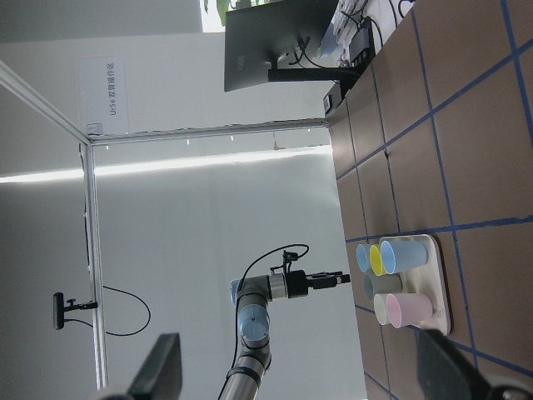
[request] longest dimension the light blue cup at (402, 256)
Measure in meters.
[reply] Approximately 0.099 meters.
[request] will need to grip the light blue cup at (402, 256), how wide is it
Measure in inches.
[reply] Approximately 2.6 inches.
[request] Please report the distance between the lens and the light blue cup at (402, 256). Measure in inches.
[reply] Approximately 33.9 inches.
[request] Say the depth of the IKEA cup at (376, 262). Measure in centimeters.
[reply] Approximately 97.9 centimeters.
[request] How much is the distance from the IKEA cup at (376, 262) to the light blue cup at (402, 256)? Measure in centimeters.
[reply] Approximately 12.4 centimeters.
